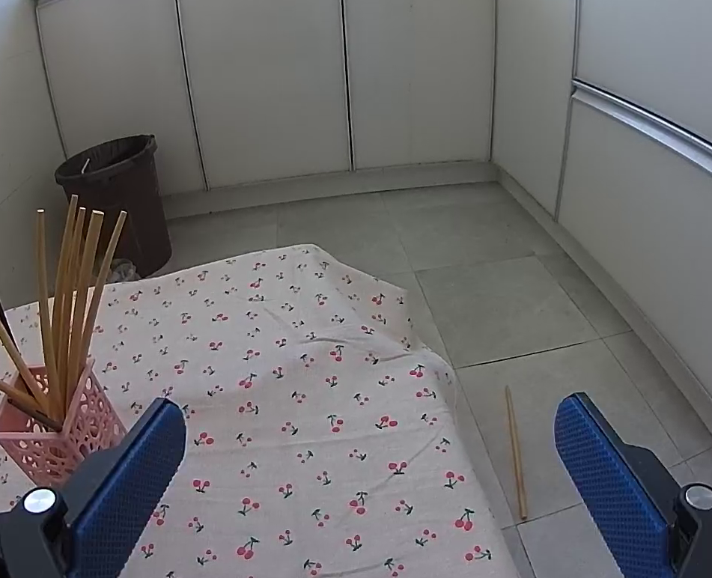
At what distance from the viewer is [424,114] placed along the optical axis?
1.165m

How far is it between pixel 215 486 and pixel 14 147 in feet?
3.190

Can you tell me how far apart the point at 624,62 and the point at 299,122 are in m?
0.798

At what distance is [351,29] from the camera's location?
100.6cm

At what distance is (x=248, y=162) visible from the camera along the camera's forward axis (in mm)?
1183

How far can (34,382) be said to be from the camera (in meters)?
0.281

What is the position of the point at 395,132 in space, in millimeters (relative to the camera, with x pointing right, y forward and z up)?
(105, 1190, 419)

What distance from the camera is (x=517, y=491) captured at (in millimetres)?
559

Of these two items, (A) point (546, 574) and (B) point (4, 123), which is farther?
(B) point (4, 123)

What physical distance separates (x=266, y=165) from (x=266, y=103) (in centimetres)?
17.5

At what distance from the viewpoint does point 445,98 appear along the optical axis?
1142mm

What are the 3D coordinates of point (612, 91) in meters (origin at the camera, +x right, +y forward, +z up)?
(0.442, 0.658, 0.340)

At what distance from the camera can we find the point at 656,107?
0.557 m

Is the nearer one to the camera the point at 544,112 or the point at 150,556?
the point at 150,556

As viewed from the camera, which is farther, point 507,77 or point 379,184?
point 379,184

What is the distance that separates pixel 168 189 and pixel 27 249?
0.439 metres

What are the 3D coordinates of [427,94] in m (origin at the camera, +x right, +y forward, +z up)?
(0.187, 1.130, 0.510)

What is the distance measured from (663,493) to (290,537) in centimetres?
27.5

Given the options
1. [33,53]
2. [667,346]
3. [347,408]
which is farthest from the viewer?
[33,53]

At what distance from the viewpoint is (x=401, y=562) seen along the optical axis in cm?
26.6

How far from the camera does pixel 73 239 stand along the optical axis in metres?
0.251

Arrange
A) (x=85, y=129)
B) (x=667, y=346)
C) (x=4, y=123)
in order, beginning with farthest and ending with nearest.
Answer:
(x=85, y=129) → (x=4, y=123) → (x=667, y=346)

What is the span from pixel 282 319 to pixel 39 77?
1.037m
